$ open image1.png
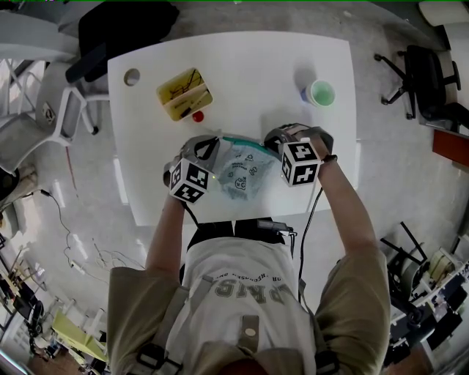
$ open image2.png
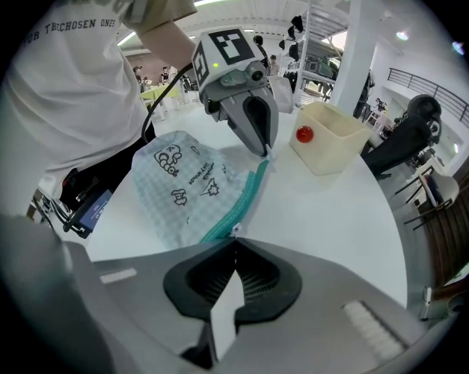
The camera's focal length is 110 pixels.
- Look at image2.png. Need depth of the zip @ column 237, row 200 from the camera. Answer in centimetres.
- about 12.6 centimeters
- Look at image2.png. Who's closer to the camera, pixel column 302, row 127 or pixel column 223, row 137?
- pixel column 302, row 127
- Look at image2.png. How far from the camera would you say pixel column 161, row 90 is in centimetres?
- about 176.7 centimeters
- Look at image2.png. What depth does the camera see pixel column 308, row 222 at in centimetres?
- about 13.4 centimeters
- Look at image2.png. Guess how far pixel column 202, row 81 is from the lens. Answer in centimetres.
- about 12.2 centimeters
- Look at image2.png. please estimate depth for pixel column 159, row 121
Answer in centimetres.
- about 217.9 centimeters
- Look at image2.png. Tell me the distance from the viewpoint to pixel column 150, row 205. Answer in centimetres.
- about 12.7 centimeters
